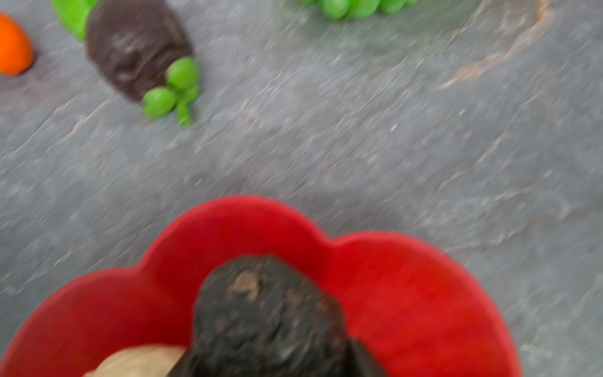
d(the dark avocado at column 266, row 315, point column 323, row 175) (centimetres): 11.8
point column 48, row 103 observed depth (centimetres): 18.5
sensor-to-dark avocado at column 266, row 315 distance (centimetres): 6.6
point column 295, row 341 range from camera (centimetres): 6.6
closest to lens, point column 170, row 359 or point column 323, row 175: point column 170, row 359
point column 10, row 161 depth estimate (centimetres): 17.2
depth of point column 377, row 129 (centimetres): 18.4
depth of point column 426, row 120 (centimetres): 18.7
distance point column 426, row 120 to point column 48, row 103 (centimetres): 28.0
